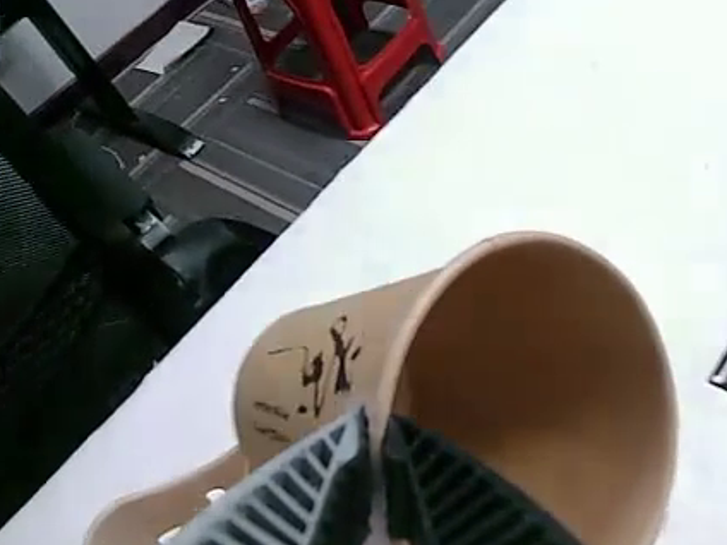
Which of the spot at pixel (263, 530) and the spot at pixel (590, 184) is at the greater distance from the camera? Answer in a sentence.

My answer is the spot at pixel (590, 184).

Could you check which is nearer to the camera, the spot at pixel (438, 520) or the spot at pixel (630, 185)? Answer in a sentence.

The spot at pixel (438, 520) is nearer.

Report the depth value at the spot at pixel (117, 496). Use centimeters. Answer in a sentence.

I'd estimate 41.5 cm.

